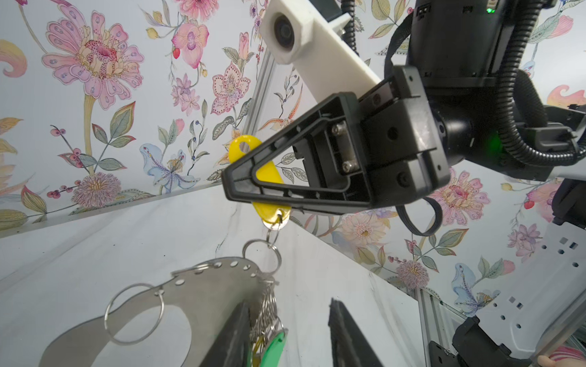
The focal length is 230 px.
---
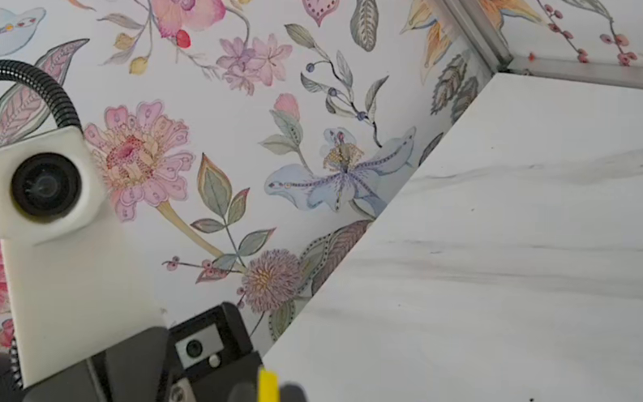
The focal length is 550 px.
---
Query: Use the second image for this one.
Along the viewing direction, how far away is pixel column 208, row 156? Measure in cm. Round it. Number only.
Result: 70
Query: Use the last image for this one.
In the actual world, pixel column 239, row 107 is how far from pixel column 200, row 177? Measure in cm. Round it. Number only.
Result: 10
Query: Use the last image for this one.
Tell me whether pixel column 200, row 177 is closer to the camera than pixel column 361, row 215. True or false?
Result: True
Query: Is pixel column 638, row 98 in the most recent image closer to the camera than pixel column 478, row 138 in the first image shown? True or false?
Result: False
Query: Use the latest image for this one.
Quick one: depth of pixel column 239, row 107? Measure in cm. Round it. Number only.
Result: 70
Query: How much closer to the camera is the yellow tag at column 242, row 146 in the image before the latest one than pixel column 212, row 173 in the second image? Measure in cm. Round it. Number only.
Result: 57
